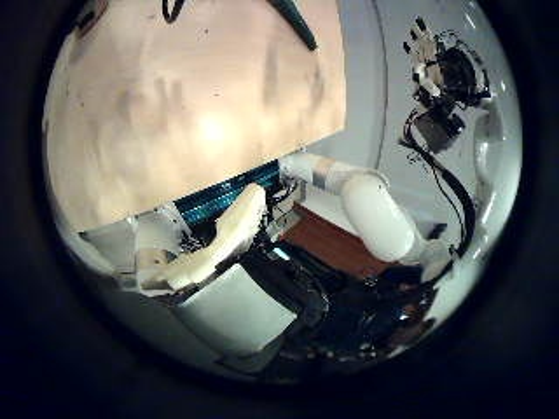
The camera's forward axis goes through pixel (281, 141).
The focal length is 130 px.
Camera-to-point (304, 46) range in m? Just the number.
0.35

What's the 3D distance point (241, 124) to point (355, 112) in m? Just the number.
1.05

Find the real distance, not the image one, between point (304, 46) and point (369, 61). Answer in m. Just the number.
0.82

